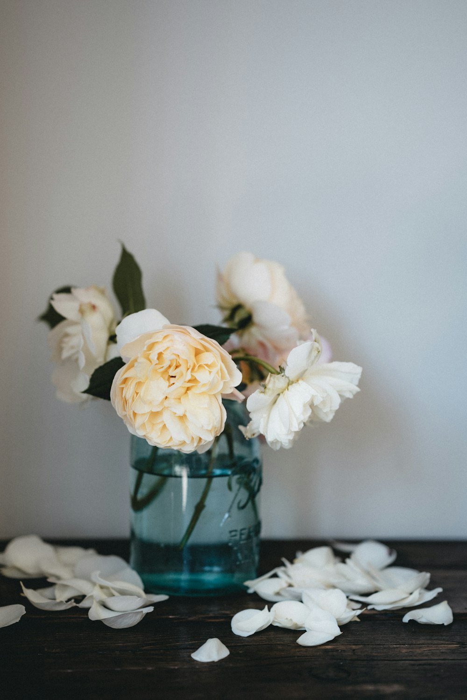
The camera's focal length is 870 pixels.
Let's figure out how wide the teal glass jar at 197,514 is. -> 8.5 cm
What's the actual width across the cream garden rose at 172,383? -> 8.4 cm
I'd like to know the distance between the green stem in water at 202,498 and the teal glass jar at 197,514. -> 1.0 cm
